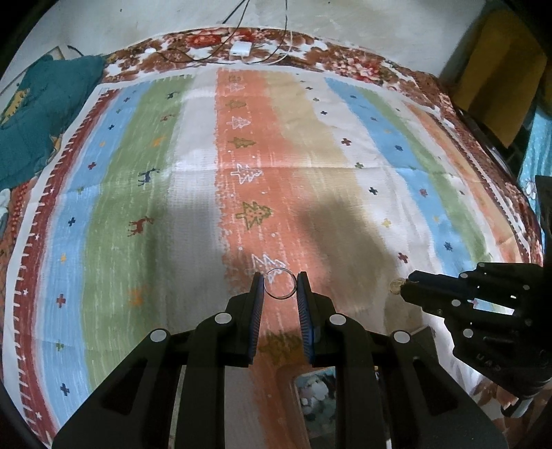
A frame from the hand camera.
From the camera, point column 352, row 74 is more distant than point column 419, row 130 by 10.6 centimetres.
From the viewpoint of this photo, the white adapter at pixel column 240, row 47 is 53.8 centimetres away.
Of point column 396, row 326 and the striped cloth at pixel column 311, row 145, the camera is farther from the striped cloth at pixel column 311, row 145.
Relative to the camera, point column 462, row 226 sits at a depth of 32.4 centimetres.
